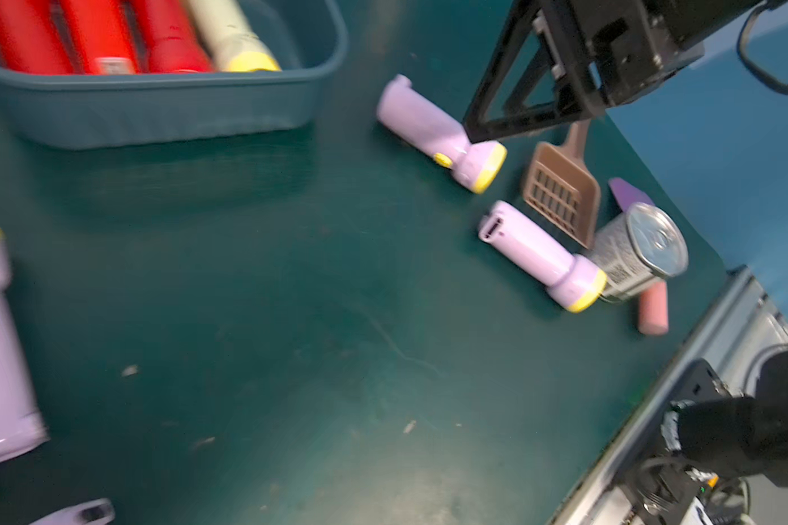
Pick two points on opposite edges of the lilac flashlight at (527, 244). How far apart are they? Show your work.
Physical span: about 12.1 cm
Opposite edges: (488, 213), (595, 299)
Span in pixels = sqrt((595 - 488)^2 + (299 - 213)^2) = 137 px
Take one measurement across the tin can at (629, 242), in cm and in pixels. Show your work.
Physical span: about 6.7 cm
Opposite edges: (617, 216), (650, 284)
Span in pixels = sqrt((650 - 617)^2 + (284 - 216)^2) = 76 px
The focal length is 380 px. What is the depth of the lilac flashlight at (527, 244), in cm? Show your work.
Distance = focal length * physical span / span in pixels = 380 * 12.1 / 137 = 33.6 cm
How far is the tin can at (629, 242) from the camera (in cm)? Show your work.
Distance = focal length * physical span / span in pixels = 380 * 6.7 / 76 = 33.5 cm
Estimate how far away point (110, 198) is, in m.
0.25
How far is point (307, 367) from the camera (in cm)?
26.5
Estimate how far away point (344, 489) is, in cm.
25.1
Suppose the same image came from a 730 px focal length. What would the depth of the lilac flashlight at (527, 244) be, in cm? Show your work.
Distance = focal length * physical span / span in pixels = 730 * 12.1 / 137 = 64.5 cm
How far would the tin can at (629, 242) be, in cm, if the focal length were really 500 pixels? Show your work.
Distance = focal length * physical span / span in pixels = 500 * 6.7 / 76 = 44.1 cm
